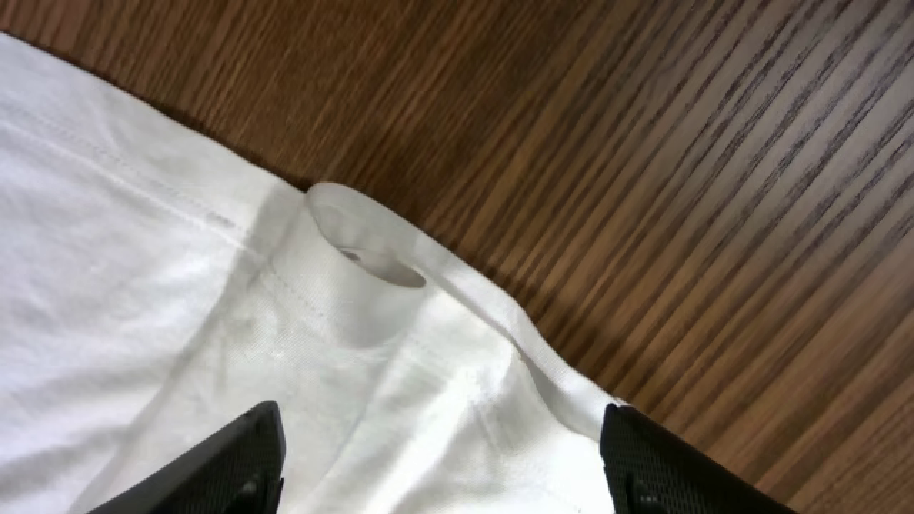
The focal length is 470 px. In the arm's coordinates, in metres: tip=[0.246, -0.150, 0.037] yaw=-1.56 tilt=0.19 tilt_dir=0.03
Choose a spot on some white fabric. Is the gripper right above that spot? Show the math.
White fabric: pixel (192, 306)
Spot straight below the gripper: (453, 332)
Gap right in the image ≈ -0.081 m
Gap up in the image ≈ 0.007 m
Image right, in the arm's axes = (cos(yaw), sin(yaw)) = (cos(-1.56), sin(-1.56)) = (0.011, -1.000)
Image up, in the arm's axes = (-sin(yaw), cos(yaw)) = (1.000, 0.011)
Move = gap right × image right + gap up × image up = -0.081 × (0.011, -1.000) + 0.007 × (1.000, 0.011) = (0.006, 0.081) m
Target = tip + move = (0.246, -0.150) + (0.006, 0.081) = (0.252, -0.069) m
Length of the move = √(0.006² + 0.081²) = 0.081 m
Lined up (within 0.02 m)? 0.081 ≥ 0.02, so no
